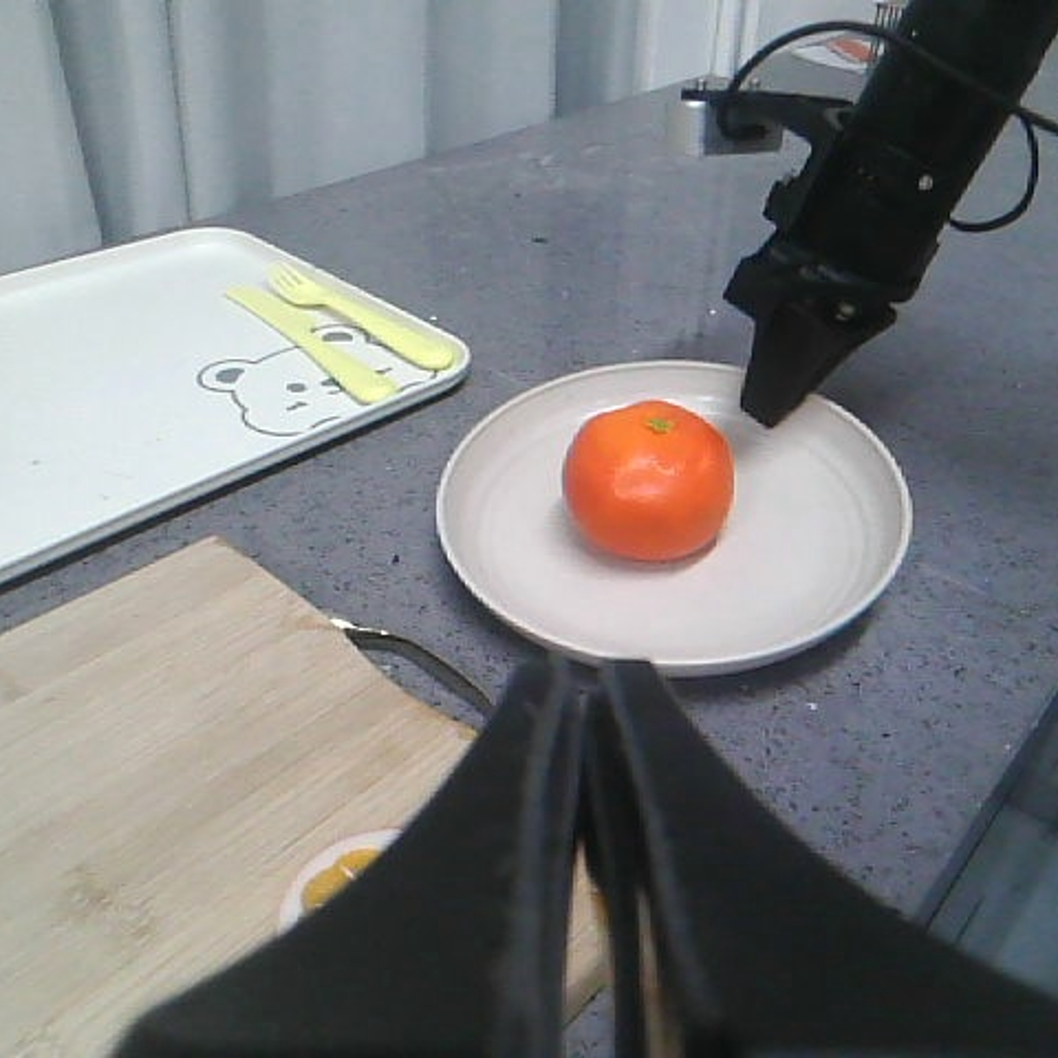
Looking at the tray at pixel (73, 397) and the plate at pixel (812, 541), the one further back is the tray.
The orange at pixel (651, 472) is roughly 0.071 m across.
